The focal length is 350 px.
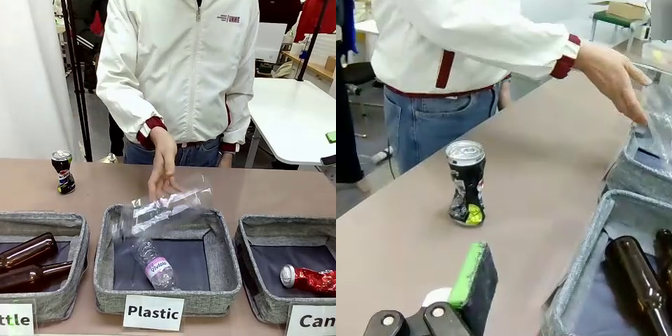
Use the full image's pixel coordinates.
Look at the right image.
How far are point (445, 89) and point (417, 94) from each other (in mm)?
64

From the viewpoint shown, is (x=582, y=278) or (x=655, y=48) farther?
(x=655, y=48)

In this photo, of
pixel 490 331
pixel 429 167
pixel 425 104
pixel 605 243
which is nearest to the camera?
pixel 490 331

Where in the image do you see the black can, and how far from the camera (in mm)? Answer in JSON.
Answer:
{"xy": [467, 182], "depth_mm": 495}

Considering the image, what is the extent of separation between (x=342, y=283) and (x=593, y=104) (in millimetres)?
839

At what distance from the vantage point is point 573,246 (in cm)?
53.3

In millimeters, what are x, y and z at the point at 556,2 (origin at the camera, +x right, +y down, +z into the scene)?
(505, -1655, 3160)

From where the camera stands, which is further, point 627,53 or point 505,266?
point 627,53

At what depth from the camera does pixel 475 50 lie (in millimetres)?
575

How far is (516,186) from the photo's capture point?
2.121 feet

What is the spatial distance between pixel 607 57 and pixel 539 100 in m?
0.405

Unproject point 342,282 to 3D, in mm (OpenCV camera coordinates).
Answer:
(-225, 159, 427)

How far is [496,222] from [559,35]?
1.101ft

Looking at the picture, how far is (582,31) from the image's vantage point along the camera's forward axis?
2362mm

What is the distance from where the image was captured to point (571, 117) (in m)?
0.916

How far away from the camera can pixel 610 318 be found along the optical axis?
16.35 inches

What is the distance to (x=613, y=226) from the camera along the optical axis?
0.547m

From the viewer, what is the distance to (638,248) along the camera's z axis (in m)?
0.461
